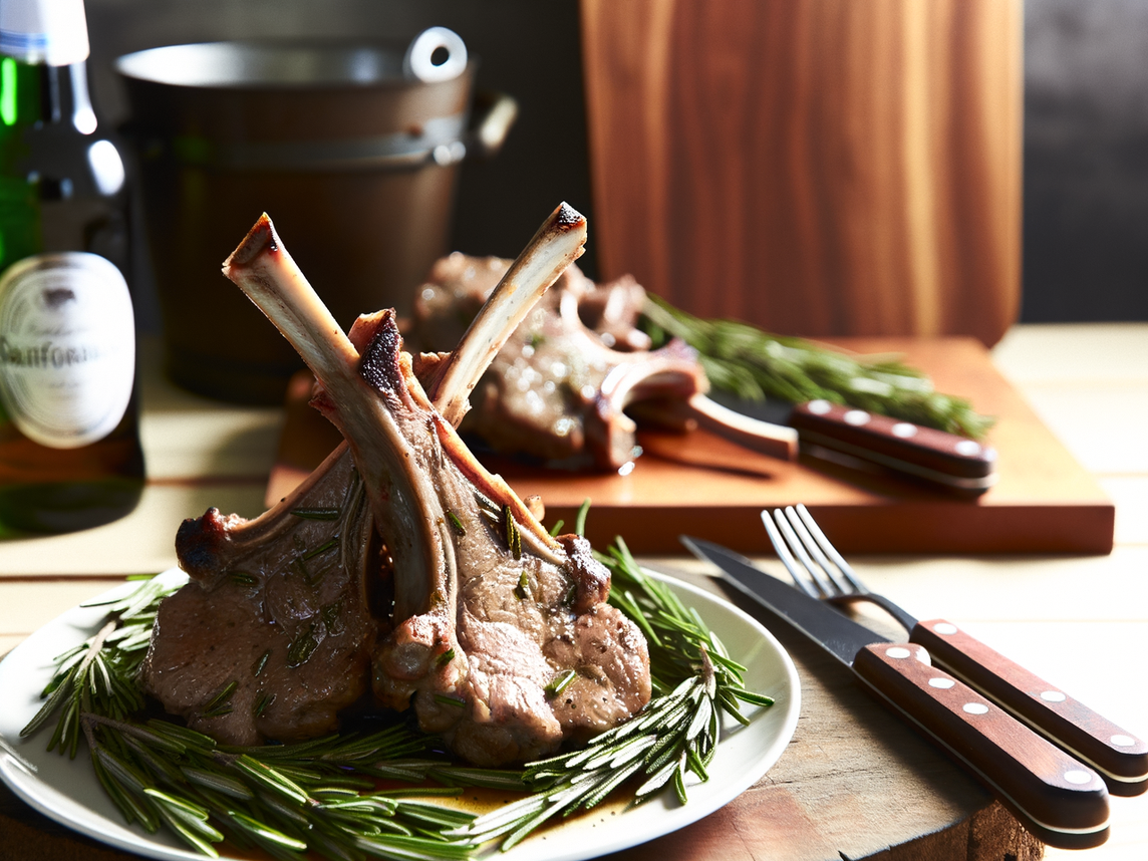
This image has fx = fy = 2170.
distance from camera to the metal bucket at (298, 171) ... 104.0 centimetres
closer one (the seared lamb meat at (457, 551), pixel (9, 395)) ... the seared lamb meat at (457, 551)
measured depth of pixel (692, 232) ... 121.3 centimetres
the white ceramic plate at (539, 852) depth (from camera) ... 62.4 centimetres
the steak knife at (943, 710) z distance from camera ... 69.1 centimetres
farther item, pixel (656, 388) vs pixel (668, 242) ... pixel (668, 242)
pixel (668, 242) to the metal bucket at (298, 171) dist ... 25.7 centimetres
